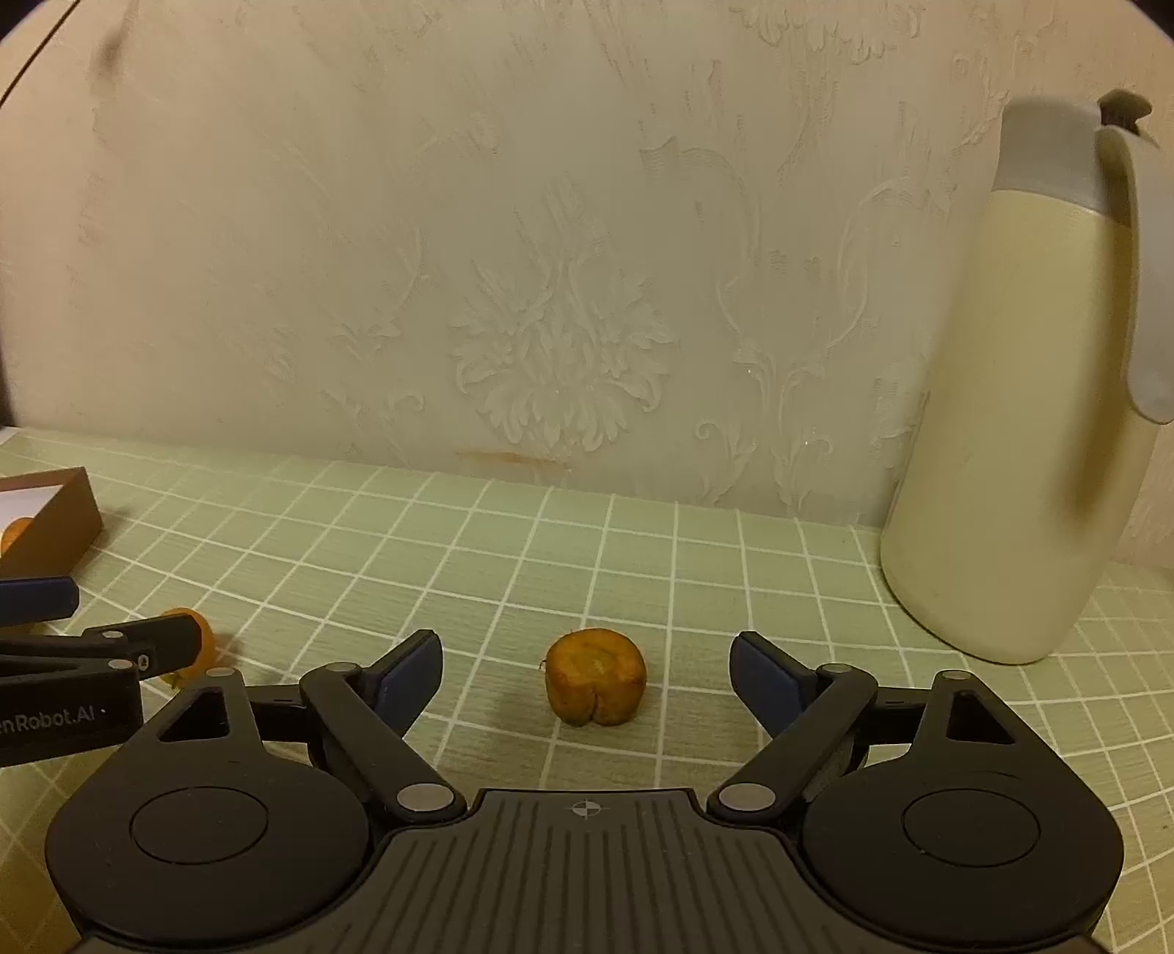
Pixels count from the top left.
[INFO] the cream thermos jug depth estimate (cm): 16.0
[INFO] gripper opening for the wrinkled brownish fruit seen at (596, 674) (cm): 3.6
